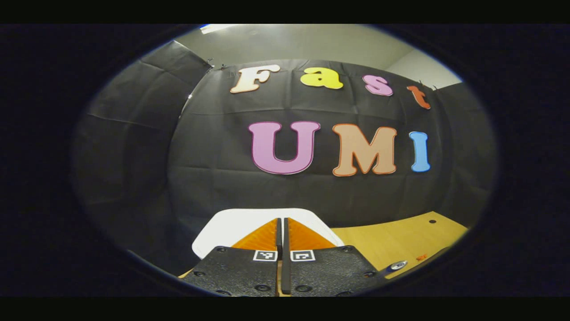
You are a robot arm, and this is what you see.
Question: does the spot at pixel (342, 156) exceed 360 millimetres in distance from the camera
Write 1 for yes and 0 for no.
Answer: 1

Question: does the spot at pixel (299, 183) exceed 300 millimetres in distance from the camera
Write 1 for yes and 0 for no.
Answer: 1

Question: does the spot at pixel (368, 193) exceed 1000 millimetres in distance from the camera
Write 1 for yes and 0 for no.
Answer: 0

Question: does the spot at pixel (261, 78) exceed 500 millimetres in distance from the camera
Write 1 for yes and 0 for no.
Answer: 1

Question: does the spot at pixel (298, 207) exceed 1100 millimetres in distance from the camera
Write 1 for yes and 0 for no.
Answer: 0

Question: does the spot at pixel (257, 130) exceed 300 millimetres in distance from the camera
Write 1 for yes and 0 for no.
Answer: 1

